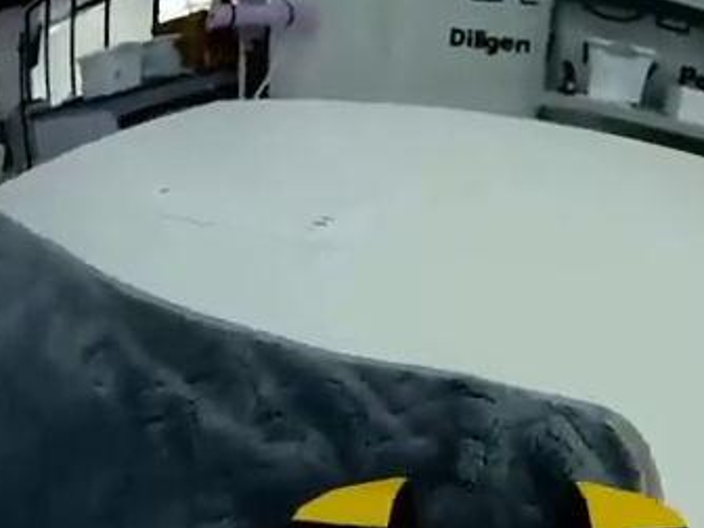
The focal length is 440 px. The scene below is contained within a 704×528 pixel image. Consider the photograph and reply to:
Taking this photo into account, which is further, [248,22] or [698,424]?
[248,22]

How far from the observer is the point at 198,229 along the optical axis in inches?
13.50

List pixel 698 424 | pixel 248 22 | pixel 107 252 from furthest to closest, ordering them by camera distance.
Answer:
pixel 248 22, pixel 107 252, pixel 698 424

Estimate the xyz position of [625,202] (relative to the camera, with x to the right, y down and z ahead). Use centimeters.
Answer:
(26.5, -6.5, 37.3)

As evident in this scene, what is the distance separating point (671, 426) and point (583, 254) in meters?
0.162

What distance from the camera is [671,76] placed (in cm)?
176.9

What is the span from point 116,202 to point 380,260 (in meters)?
0.319

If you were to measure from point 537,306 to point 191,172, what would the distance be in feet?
1.354

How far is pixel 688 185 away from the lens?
1.441 ft

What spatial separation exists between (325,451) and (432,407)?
0.039 meters

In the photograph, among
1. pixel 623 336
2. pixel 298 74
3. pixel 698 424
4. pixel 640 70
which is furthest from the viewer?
pixel 298 74

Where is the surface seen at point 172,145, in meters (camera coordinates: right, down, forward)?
(-0.290, -0.181, 0.640)

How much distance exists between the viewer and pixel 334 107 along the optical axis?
2.803ft

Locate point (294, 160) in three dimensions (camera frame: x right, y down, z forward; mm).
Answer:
(-71, -119, 506)

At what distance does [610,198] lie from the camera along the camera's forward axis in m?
0.383

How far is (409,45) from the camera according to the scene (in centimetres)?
237.3

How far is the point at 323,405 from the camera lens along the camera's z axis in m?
0.154

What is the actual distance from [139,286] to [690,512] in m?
0.314

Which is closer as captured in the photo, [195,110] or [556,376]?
[556,376]

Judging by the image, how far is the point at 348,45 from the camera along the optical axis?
2.445 meters

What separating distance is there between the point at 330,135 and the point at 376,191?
254 millimetres

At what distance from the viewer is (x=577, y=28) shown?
190.8 cm

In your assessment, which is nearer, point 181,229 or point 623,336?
point 623,336
